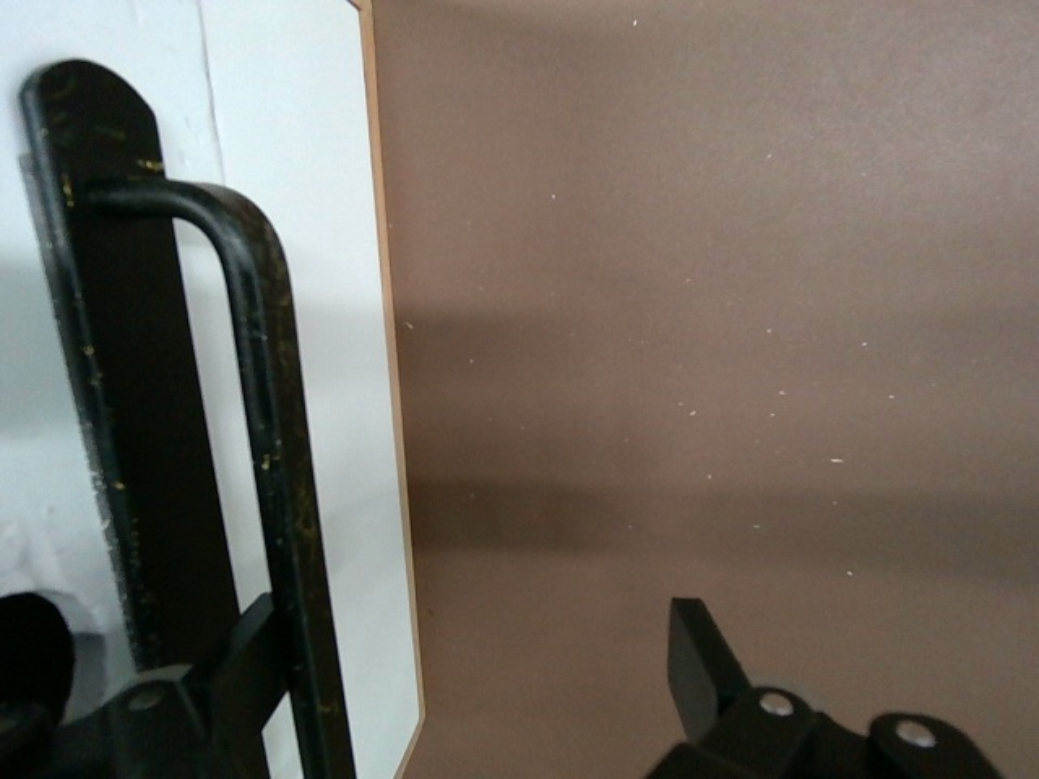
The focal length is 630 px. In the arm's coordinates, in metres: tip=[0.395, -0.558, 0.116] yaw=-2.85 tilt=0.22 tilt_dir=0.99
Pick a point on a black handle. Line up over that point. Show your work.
Black handle: pixel (268, 406)
Where the gripper would land: (548, 471)
Offset right in the image: about -0.030 m
Offset up in the image: about 0.070 m
Image right, in the arm's axes = (cos(yaw), sin(yaw)) = (cos(-2.85), sin(-2.85)) = (-0.958, -0.287)
Image up, in the arm's axes = (-sin(yaw), cos(yaw)) = (0.287, -0.958)
Move = offset right * image right + offset up * image up = -0.030 * (-0.958, -0.287) + 0.070 * (0.287, -0.958) = (0.049, -0.058) m
Target = tip + move = (0.395, -0.558) + (0.049, -0.058) = (0.444, -0.616) m
Distance to move = sqrt(0.049^2 + (-0.058)^2) = 0.076 m
Already lined up (within 0.02 m)? 0.076 >= 0.02, so no
